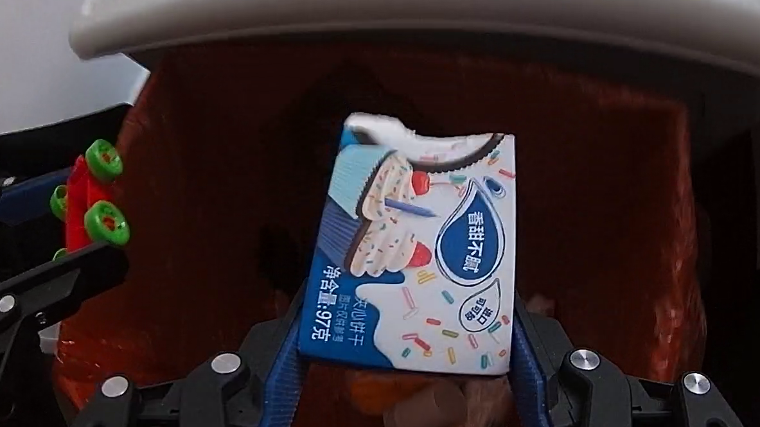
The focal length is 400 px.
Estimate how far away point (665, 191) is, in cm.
15.9
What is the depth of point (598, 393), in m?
0.063
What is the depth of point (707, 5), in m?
0.120
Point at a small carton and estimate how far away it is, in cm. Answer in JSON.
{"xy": [411, 270], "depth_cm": 9.8}
